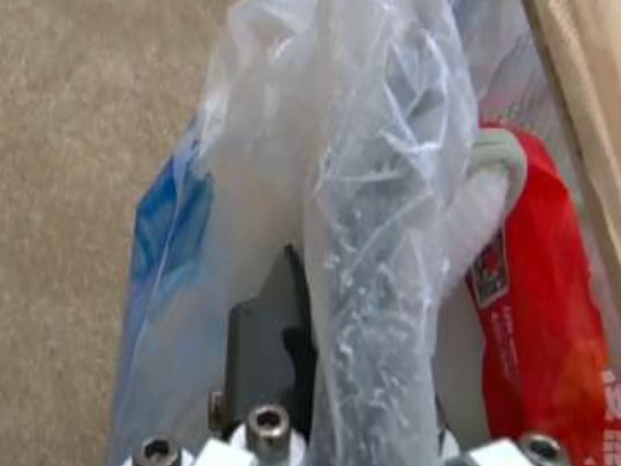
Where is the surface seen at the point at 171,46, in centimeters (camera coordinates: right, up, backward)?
(-17.1, 17.1, -68.3)

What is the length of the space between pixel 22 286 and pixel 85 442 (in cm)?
13.3

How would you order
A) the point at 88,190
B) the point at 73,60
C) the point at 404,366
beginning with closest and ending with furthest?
the point at 404,366, the point at 88,190, the point at 73,60

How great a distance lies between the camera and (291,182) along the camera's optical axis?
0.13 metres

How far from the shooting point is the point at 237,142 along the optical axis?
138mm

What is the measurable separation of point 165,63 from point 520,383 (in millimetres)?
581

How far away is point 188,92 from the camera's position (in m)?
0.65

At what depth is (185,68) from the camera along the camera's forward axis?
2.189 feet

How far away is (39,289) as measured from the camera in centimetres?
48.4

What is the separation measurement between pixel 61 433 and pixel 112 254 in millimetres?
142

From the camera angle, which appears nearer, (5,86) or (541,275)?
(541,275)

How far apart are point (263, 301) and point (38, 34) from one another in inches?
25.23

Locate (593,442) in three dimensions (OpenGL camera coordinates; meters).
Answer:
(0.077, -0.044, -0.157)

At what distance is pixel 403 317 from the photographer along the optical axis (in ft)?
0.31

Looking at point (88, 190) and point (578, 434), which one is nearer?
point (578, 434)

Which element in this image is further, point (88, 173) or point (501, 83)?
point (88, 173)

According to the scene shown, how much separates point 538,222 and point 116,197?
0.47m

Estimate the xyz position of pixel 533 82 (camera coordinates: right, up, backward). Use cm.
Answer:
(6.1, 3.1, -16.4)

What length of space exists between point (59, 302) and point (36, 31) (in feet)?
0.98

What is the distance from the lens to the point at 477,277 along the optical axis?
0.587 ft

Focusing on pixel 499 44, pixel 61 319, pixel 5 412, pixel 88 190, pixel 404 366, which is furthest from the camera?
pixel 88 190

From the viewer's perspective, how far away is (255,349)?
11.3cm

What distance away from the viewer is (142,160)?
58.5 centimetres
